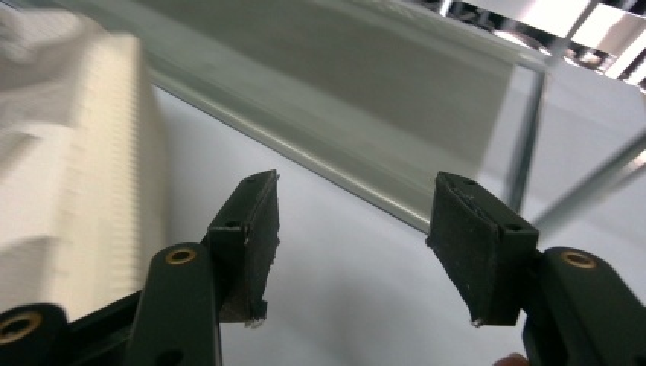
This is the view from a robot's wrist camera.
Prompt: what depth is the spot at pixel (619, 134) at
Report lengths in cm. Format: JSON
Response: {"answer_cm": 28.5}

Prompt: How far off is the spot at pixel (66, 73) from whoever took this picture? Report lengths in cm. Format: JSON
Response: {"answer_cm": 20.2}

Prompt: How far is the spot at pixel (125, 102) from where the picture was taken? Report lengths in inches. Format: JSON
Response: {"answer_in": 4.9}

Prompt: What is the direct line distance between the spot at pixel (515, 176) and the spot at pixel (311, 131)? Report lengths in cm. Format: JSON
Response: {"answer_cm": 14.6}

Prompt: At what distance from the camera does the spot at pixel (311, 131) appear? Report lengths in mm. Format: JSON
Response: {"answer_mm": 226}

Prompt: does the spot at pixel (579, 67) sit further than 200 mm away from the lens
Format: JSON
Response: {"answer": true}

